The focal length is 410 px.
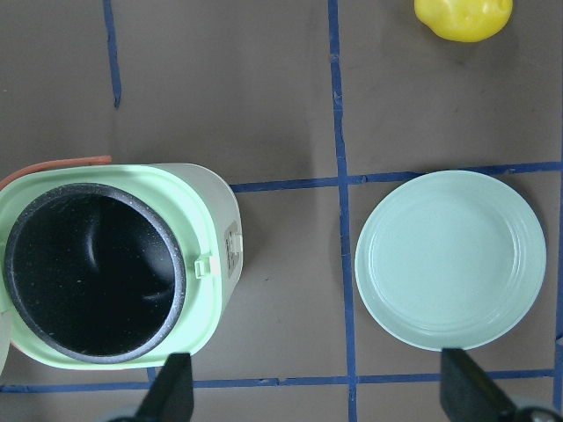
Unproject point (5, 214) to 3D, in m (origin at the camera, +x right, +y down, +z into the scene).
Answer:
(-0.215, 0.003, 0.316)

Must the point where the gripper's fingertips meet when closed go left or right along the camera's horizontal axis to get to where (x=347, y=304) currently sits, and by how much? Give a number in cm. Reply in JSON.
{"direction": "right", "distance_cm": 6.3}

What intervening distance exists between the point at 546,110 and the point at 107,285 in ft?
1.602

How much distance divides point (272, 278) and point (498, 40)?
1.151ft

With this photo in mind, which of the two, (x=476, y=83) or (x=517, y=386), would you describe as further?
(x=517, y=386)

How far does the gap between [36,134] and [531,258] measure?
0.570 m

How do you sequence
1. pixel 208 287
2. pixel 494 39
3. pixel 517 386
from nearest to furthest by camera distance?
1. pixel 208 287
2. pixel 494 39
3. pixel 517 386

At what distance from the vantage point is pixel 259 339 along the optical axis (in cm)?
48.9

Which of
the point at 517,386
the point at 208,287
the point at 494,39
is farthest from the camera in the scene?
the point at 517,386

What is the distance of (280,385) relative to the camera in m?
0.496

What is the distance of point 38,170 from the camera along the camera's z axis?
1.050 feet

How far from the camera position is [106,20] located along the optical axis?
17.58 inches

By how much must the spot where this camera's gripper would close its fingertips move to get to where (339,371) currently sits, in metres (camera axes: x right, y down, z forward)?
(0.056, 0.134, 0.328)

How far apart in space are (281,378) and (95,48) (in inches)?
17.18

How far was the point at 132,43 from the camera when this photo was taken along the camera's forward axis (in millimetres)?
448

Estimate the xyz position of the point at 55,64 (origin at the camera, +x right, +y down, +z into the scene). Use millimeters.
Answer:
(-256, -165, 458)

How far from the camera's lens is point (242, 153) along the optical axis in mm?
458

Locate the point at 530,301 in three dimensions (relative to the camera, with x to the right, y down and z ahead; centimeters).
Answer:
(26.8, 9.8, 44.1)

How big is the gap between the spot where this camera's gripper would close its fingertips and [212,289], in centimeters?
15.8

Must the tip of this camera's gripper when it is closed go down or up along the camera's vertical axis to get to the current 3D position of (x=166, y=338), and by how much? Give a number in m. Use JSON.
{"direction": "down", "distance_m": 0.040}

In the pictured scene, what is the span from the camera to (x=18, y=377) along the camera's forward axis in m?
0.521

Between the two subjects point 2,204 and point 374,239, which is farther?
point 374,239

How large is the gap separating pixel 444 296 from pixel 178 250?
1.026 ft

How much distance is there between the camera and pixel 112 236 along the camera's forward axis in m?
0.415

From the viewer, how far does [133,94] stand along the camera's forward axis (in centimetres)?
45.7

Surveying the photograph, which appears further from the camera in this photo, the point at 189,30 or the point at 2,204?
the point at 189,30

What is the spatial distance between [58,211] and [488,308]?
1.452 ft
